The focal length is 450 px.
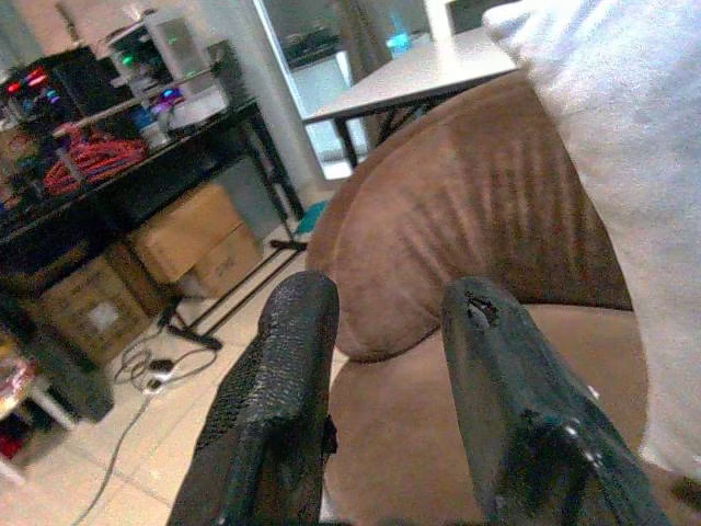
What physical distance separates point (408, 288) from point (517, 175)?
10.29 inches

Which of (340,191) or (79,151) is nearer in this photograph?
(340,191)

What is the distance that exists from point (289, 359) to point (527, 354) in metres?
0.036

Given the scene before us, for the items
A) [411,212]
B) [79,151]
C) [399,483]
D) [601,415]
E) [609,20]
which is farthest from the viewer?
[79,151]

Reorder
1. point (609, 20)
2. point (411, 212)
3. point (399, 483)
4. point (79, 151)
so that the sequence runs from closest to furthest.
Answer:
1. point (609, 20)
2. point (399, 483)
3. point (411, 212)
4. point (79, 151)

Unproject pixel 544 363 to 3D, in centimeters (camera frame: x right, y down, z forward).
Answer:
(2.8, 1.5, 6.6)

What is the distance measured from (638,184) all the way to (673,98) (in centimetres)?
5.7

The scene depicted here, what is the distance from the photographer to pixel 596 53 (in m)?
0.263

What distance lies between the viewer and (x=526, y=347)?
0.226 ft

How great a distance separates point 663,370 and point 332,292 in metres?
0.389

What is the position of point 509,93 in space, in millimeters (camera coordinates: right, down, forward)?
(262, -283, 745)

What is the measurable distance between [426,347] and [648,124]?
58.4 centimetres

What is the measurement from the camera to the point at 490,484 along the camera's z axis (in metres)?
0.071

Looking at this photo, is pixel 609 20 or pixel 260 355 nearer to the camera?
pixel 260 355

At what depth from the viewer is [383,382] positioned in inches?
29.78

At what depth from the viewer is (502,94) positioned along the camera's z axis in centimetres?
75.2

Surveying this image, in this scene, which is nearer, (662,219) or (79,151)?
(662,219)

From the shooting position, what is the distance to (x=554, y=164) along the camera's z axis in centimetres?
69.8

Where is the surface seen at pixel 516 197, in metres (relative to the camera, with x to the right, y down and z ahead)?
(0.269, -0.107, 0.736)

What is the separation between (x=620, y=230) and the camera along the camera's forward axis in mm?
323

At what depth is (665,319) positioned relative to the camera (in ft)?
1.106

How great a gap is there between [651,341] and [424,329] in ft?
1.566

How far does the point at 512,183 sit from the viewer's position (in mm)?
735
